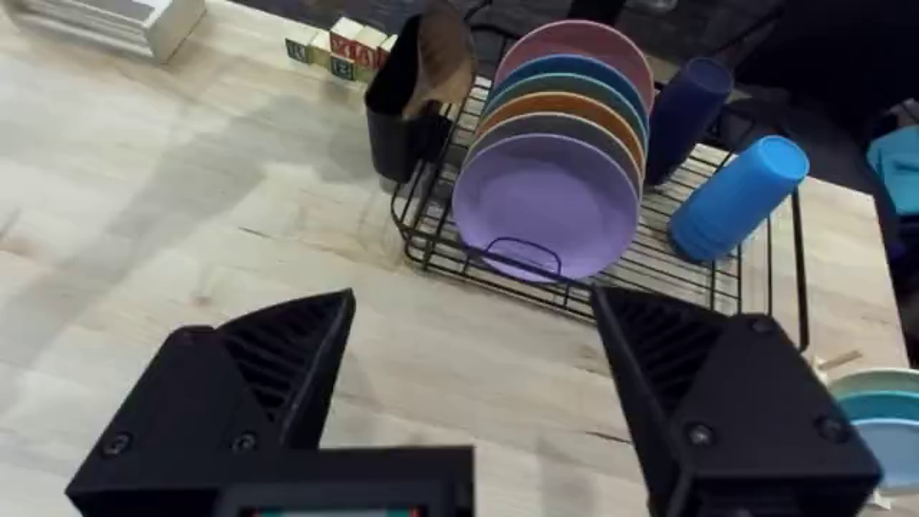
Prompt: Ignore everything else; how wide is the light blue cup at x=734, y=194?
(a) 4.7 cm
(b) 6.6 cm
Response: b

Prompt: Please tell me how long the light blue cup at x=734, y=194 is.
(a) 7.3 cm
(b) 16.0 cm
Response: b

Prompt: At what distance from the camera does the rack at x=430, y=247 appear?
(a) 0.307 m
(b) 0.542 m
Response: b

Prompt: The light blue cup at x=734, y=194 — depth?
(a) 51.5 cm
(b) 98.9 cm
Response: a

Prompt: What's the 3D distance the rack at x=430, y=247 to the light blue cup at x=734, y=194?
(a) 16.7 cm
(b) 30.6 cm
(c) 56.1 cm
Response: b

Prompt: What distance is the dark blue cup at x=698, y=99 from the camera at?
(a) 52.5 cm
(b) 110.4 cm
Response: a

